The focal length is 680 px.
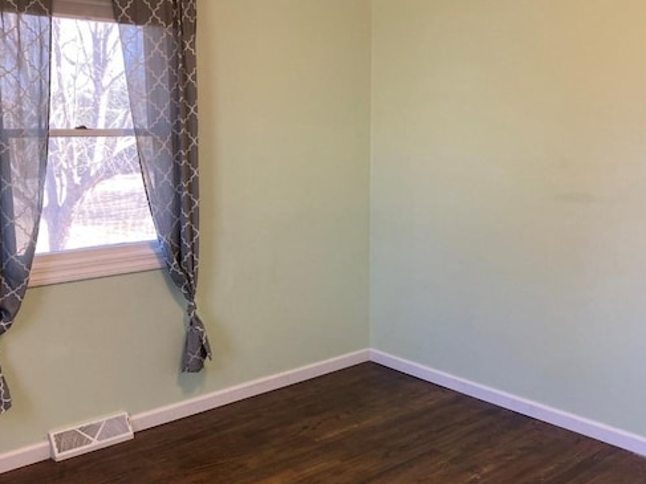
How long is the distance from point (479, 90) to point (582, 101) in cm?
57

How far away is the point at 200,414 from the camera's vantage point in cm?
349

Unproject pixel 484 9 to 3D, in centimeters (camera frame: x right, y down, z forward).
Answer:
(80, -115, 343)

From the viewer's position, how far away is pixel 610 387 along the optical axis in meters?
3.13

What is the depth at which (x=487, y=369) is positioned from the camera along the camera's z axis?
11.9ft

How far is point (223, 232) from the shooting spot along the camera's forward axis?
3.50 m

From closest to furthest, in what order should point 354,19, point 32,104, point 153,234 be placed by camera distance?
point 32,104
point 153,234
point 354,19

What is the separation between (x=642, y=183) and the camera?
2913 mm

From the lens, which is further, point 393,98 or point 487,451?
point 393,98

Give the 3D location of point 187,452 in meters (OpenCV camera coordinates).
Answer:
(-0.62, 0.97, 3.08)

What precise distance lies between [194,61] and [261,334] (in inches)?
58.6

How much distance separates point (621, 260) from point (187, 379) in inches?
84.6

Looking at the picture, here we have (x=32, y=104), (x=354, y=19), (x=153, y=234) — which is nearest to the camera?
(x=32, y=104)

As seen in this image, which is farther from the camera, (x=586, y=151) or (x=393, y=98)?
(x=393, y=98)

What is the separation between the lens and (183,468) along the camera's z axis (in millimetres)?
2927

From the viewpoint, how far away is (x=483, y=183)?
3.54m

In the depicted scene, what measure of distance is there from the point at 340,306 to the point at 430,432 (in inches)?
41.8

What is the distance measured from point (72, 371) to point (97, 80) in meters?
1.31

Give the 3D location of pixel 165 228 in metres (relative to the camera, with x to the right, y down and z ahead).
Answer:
(-0.74, -0.06, 3.18)

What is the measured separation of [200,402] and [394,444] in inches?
40.9

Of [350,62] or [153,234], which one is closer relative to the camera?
[153,234]

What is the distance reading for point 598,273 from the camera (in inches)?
122

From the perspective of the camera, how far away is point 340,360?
414 centimetres
